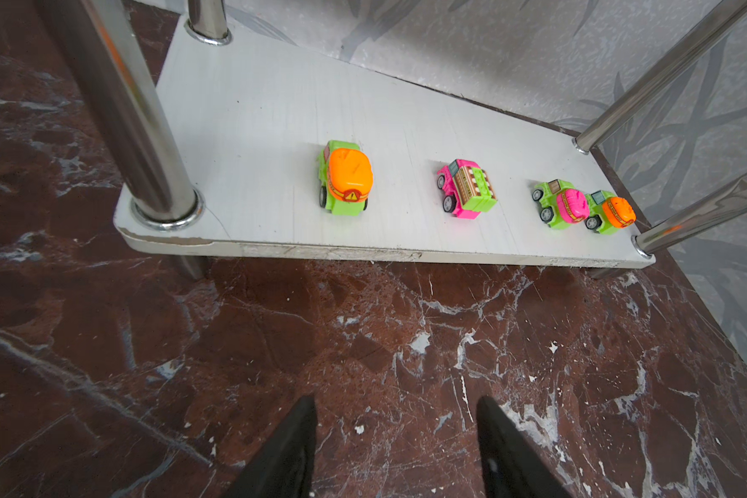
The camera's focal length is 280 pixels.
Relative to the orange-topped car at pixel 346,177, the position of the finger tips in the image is lower.
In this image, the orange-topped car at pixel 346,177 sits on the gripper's left.
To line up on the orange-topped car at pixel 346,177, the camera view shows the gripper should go up.
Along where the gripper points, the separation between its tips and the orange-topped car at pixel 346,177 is 10 cm.
